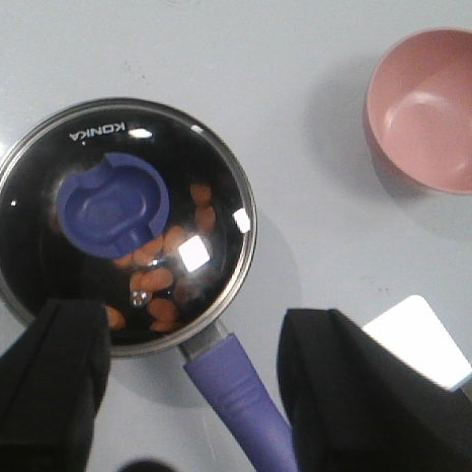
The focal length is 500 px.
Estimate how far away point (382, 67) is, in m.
0.38
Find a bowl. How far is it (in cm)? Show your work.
Location: (443, 119)
Edges: (442, 28), (442, 190)
Span in the image = 190 - 28 = 162 px
Real span ≈ 12.4 cm
Distance from the camera = focal length · real span / span in the image = 500 · 12.4 / 162 = 38.3 cm
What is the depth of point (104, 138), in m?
0.32
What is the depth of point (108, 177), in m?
0.27
